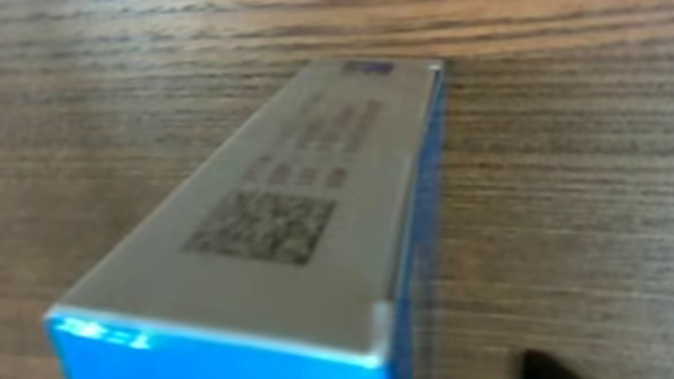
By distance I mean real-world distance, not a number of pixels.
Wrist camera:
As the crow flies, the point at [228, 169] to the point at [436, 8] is 5.9 centimetres.
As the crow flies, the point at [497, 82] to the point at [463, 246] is 3.7 centimetres.
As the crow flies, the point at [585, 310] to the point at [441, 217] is 3.8 centimetres.
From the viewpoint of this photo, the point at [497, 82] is 10.8 centimetres away.
